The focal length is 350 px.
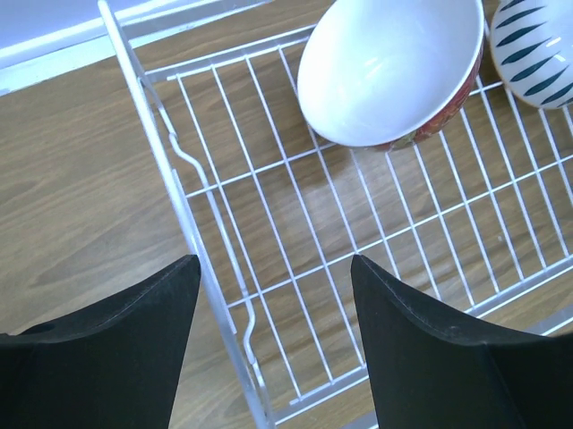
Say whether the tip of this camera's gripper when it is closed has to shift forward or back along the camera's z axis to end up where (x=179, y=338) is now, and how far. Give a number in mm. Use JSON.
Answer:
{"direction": "back", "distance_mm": 25}

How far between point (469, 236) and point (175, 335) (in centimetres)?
31.1

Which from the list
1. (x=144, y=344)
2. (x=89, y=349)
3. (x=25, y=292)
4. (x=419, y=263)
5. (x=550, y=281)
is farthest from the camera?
(x=550, y=281)

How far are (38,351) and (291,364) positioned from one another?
0.273m

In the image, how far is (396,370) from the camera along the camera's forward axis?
92 millimetres

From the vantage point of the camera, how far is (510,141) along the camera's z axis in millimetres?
356

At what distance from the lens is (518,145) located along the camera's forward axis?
1.174 ft

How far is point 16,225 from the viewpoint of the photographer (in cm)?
27.0

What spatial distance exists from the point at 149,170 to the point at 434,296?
282mm

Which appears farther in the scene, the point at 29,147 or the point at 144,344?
the point at 29,147

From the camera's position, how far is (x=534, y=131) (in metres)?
0.362

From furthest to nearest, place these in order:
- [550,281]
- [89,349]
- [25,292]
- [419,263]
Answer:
[550,281], [419,263], [25,292], [89,349]

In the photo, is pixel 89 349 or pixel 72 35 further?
pixel 72 35

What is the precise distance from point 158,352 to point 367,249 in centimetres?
24.5

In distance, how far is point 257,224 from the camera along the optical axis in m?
0.305

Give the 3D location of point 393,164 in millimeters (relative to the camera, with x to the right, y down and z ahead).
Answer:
(99, -51, 331)

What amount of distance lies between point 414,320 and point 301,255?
0.762 feet

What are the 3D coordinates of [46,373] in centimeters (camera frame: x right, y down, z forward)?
(-4.0, 2.6, 5.8)

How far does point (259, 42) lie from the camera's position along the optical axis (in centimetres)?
31.0

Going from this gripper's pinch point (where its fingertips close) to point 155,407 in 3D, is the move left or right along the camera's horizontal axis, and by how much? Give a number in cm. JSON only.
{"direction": "left", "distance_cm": 3.3}

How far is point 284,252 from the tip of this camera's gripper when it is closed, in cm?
15.9

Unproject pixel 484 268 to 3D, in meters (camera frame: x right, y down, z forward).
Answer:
(0.194, 0.049, 0.344)

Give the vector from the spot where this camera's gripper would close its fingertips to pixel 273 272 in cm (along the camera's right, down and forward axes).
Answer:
(-0.7, 2.8, 15.6)

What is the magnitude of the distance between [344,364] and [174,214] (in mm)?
199

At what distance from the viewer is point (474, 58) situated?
0.188m

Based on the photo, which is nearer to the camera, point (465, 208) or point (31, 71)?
point (31, 71)

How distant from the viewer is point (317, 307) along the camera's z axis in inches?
12.25
